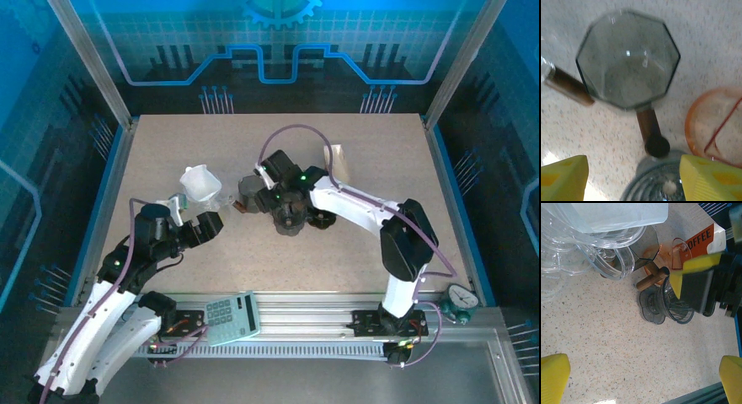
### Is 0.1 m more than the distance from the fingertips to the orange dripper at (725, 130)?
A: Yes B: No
B

